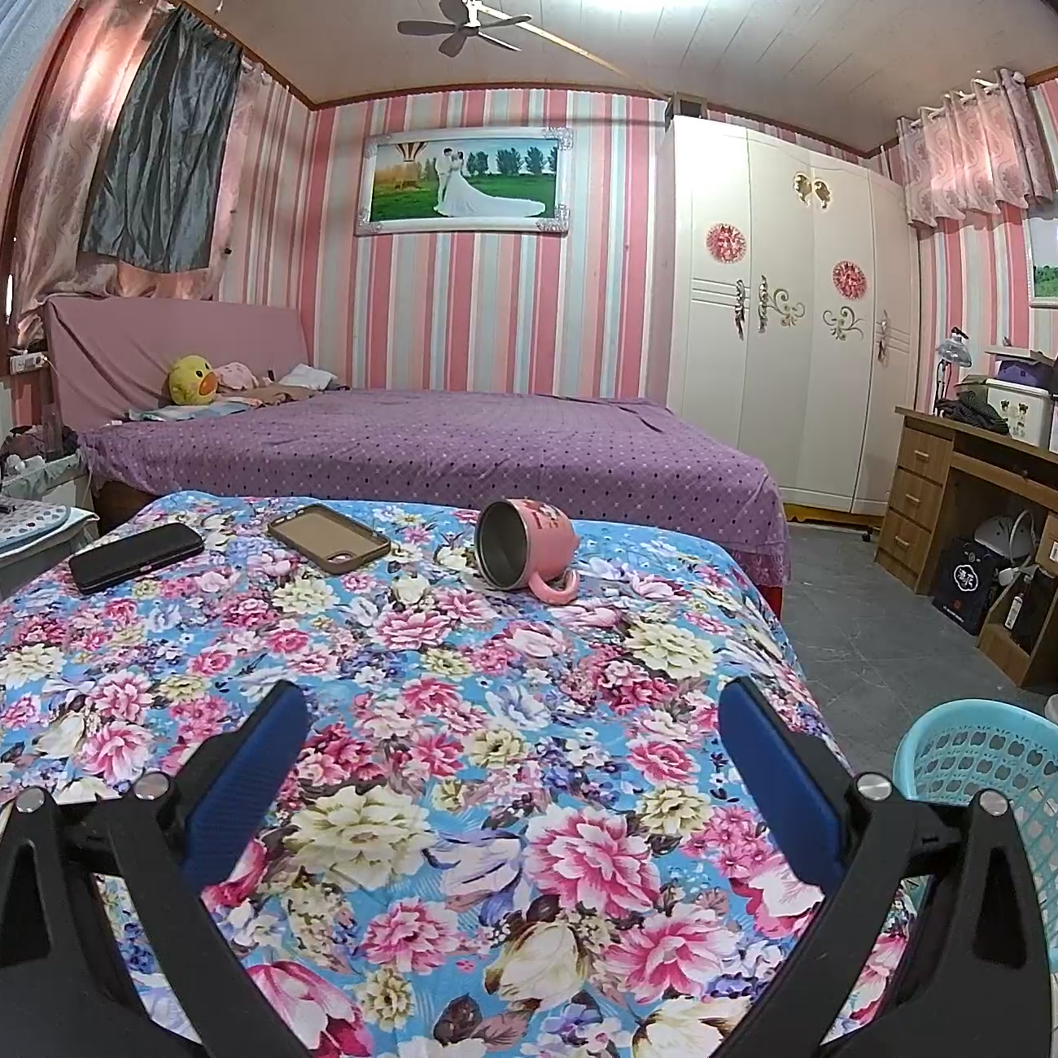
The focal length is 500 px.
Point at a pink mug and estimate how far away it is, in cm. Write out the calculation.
Location: (524, 541)
Edges: (475, 551), (574, 552)
Span in the image = sqrt((574 - 475)**2 + (552 - 551)**2) = 99 px
Physical span ~ 9.1 cm
Distance = focal length * physical span / span in the image = 500 * 9.1 / 99 = 46.0 cm
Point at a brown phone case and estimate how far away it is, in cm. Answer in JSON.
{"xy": [334, 541], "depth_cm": 49.4}
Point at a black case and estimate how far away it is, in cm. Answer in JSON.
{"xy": [112, 563], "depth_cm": 38.8}
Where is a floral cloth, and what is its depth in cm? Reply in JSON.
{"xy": [510, 846], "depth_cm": 19.1}
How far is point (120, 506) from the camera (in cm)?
122.8
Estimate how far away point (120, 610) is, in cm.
33.4
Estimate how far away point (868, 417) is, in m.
2.185
